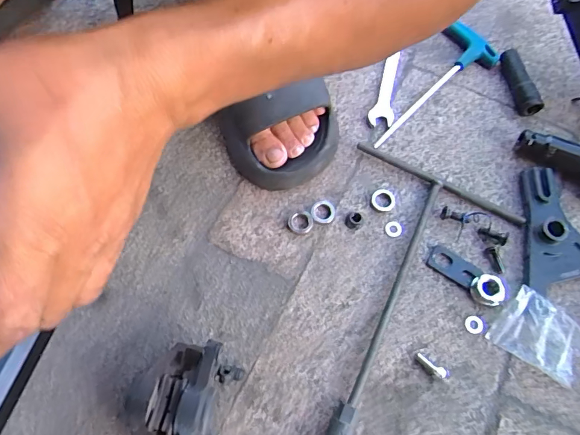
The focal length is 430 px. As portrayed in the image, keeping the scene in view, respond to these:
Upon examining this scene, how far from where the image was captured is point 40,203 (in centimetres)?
14.8

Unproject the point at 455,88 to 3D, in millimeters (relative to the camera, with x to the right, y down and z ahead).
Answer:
(185, -144, 479)

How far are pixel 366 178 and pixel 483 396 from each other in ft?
0.745

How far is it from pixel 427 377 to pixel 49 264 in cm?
32.5

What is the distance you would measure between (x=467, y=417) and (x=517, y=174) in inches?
9.63

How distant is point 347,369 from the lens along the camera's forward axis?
0.377 m

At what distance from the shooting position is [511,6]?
531 millimetres

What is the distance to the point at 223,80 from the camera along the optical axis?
0.189m

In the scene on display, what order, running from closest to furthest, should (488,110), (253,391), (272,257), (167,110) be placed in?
1. (167,110)
2. (253,391)
3. (272,257)
4. (488,110)

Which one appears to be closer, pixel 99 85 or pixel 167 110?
pixel 99 85

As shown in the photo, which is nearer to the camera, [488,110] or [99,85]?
[99,85]

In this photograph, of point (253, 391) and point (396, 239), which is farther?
point (396, 239)

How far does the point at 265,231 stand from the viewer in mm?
421

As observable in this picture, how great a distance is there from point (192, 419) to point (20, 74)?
252mm

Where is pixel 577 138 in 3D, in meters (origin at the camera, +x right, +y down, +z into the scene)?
(0.307, -0.084, 0.455)

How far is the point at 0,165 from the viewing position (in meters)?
0.147

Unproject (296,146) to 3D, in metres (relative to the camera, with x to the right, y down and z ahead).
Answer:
(0.006, -0.070, 0.426)

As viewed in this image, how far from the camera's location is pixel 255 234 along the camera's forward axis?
419 millimetres

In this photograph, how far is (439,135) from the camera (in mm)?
460

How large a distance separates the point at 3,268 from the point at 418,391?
0.335 m

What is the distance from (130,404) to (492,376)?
0.300 meters

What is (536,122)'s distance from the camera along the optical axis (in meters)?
0.472

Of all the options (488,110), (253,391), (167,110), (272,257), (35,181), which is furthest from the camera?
(488,110)
